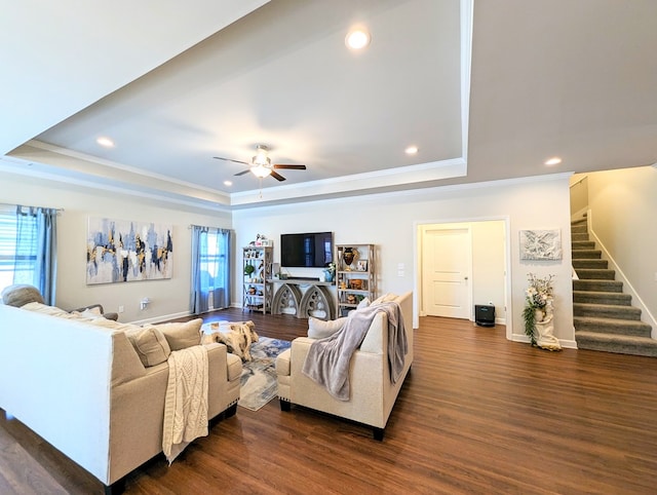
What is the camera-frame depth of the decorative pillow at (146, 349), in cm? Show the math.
Edge pixels: (140, 327), (161, 363)
Actual size across the line of sight ≈ 28.9 cm
Size in pixels = √((161 − 140)² + (363 − 327)²) = 42 px
Focal length ≈ 270 px
Depth = focal length × actual size / size in pixels = 270 × 28.9 / 42 = 185.8 cm
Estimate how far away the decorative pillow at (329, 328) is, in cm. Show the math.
Edge pixels: (308, 321), (345, 321)
Actual size across the line of sight ≈ 34.1 cm
Size in pixels = 345 − 308 = 37 px
Depth = focal length × actual size / size in pixels = 270 × 34.1 / 37 = 248.8 cm
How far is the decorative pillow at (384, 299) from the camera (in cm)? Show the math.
Edge pixels: (372, 301), (398, 297)
Actual size across the line of sight ≈ 29.9 cm
Size in pixels = √((398 − 372)² + (301 − 297)²) = 26 px
Depth = focal length × actual size / size in pixels = 270 × 29.9 / 26 = 310.5 cm
